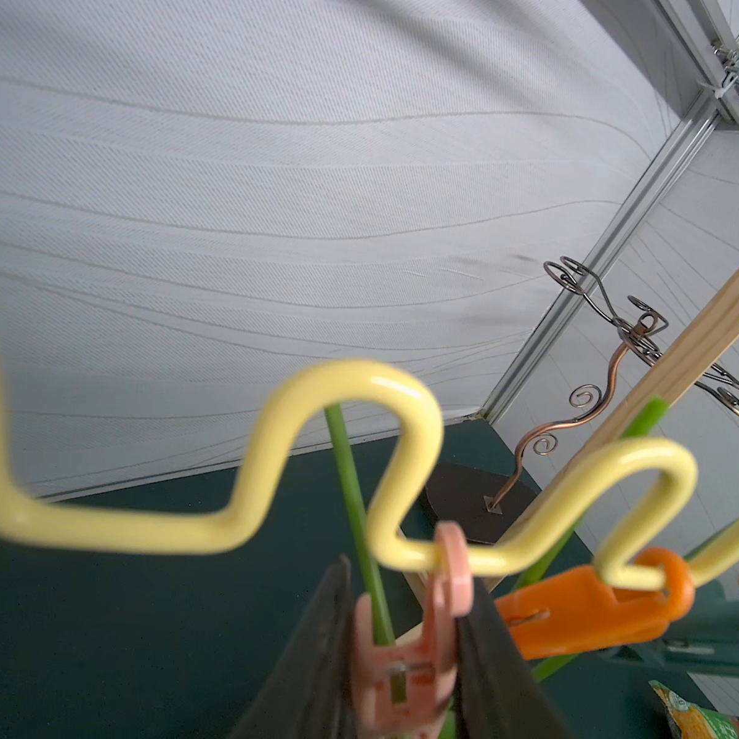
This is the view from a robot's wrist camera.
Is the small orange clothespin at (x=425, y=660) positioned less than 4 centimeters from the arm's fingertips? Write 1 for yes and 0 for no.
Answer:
1
